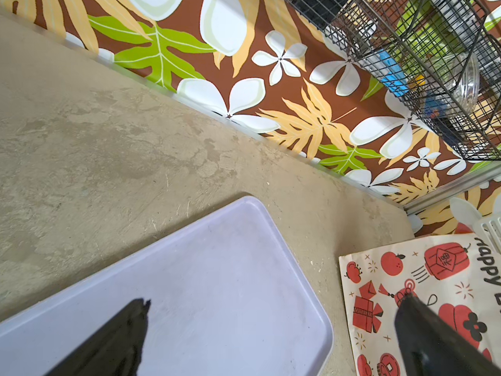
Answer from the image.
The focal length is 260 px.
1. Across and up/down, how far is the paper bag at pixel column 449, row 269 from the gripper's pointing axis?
It's 24.3 centimeters to the right and 20.0 centimeters down in the gripper's frame.
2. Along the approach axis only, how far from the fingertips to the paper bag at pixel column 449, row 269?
I'd say 20.5 centimeters.
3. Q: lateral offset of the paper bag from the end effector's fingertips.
24.3 centimeters to the right.
